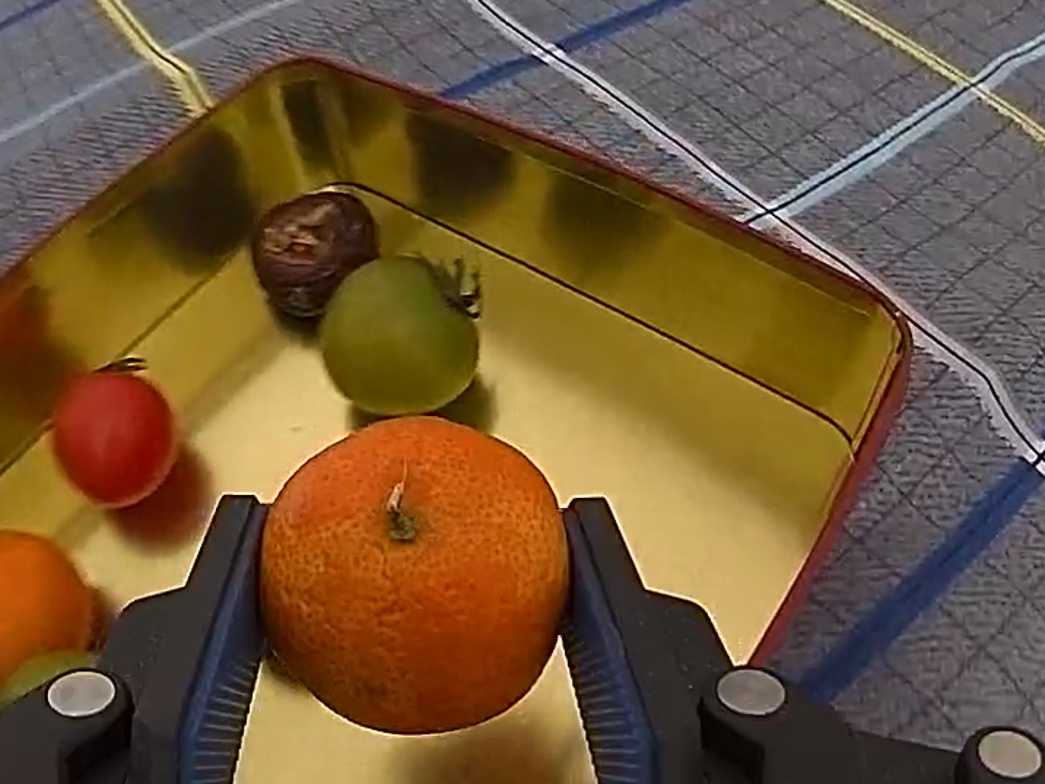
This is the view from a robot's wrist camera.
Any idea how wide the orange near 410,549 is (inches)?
1.4 inches
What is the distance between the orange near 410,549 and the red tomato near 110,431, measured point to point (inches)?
4.6 inches
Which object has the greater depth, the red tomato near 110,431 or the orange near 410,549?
the red tomato
